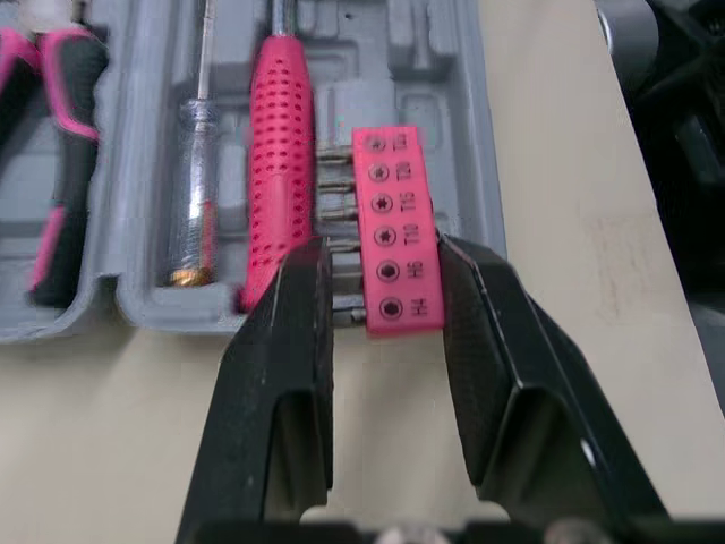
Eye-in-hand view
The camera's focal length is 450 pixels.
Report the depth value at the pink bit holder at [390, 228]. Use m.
0.098m.
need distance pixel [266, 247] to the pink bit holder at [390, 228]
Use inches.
2.0in.
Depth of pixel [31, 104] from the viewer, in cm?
16.0cm.
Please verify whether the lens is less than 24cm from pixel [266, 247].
Yes.
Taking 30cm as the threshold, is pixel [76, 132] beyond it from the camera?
No.
